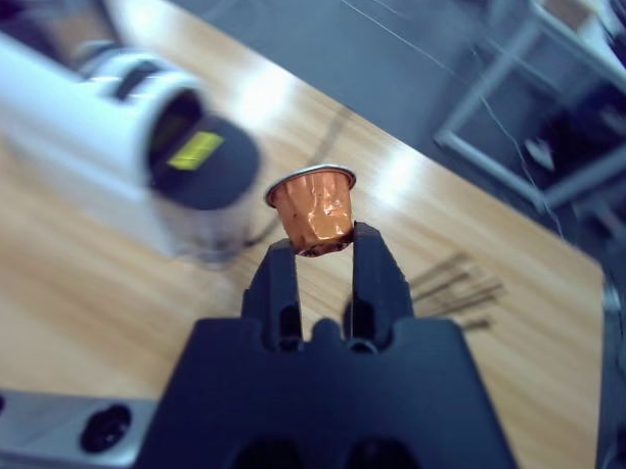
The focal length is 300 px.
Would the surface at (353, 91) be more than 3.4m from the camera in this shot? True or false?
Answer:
False.
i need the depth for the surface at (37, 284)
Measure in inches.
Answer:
13.3
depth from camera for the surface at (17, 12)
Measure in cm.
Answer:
23.4
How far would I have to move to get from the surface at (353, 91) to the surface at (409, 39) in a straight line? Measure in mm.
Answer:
792
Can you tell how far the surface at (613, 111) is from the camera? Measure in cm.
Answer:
147.3
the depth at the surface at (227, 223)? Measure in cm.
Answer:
28.8
